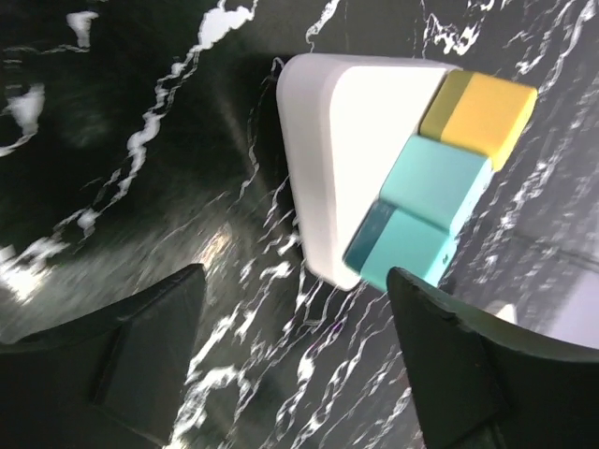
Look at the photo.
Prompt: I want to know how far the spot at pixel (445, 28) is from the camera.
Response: That's 0.242 metres.

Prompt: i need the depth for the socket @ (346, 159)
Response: The socket @ (346, 159) sits about 0.161 metres away.

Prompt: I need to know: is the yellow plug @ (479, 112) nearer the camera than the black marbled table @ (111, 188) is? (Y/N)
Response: N

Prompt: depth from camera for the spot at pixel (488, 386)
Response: That's 0.070 metres.

